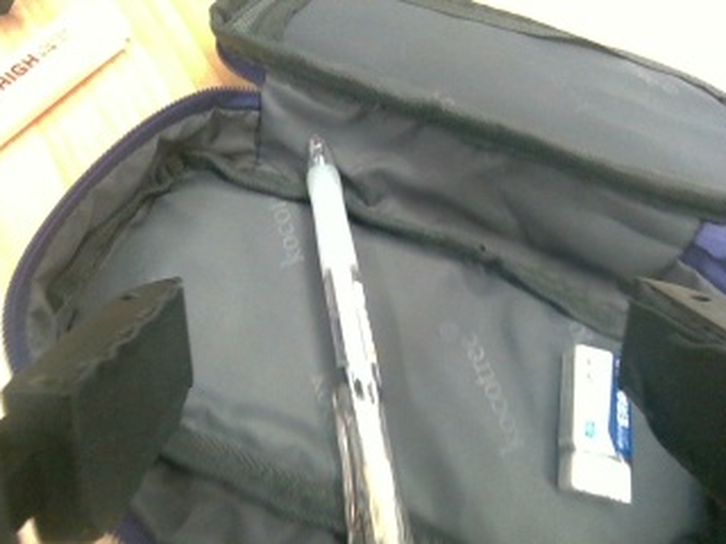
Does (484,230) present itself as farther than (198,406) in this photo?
Yes

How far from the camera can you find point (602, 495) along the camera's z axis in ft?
0.458

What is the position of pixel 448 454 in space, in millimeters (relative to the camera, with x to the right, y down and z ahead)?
(25, 54, 147)

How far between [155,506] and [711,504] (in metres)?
0.158

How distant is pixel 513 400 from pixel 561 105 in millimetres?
104

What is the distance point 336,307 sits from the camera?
0.492 ft

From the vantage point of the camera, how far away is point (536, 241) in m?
0.176

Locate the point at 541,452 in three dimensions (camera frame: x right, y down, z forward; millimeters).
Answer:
(54, 55, 150)

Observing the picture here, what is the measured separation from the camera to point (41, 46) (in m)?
0.195

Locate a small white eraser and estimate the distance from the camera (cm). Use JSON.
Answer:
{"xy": [595, 422], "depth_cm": 14.6}

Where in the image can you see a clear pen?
(348,341)

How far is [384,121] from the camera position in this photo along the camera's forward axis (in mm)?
173

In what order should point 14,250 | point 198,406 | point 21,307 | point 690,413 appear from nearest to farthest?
1. point 690,413
2. point 21,307
3. point 198,406
4. point 14,250

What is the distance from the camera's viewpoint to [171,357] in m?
0.086

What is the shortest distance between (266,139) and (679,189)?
0.140 meters

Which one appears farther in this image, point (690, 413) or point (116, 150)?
point (116, 150)

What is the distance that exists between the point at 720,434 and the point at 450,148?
121 millimetres

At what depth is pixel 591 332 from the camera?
17.0cm

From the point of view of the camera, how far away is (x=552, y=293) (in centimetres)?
17.3
